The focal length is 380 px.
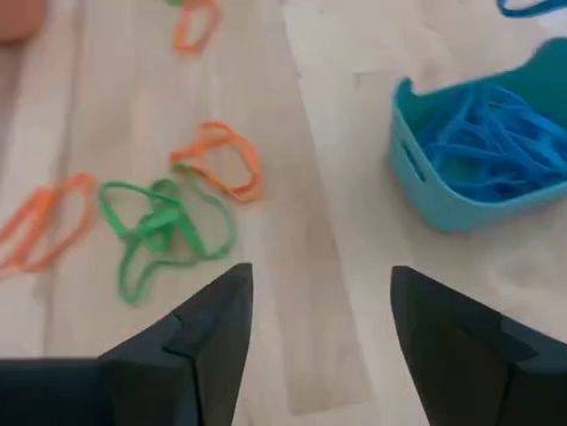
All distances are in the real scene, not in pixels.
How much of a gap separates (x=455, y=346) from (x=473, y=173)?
0.219m

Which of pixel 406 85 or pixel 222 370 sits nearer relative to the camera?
pixel 222 370

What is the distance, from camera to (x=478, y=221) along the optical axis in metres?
0.232

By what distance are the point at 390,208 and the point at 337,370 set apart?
115 millimetres

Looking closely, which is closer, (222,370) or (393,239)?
(222,370)

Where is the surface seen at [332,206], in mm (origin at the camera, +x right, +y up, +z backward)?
(35, 5, -272)

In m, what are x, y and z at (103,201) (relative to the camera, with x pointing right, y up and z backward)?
(-0.128, 0.008, -0.273)

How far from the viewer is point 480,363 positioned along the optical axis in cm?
6.4

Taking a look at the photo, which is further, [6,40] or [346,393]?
[6,40]

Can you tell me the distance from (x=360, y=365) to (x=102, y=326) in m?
0.159

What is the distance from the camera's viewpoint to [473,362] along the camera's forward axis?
0.218 ft

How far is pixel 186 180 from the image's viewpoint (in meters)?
0.281

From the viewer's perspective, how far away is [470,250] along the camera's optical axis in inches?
10.08

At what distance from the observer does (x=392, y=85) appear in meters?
0.322

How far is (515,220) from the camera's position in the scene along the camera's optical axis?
0.265m

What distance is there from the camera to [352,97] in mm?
317

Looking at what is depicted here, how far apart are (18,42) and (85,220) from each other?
20.9cm

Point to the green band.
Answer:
[158, 233]
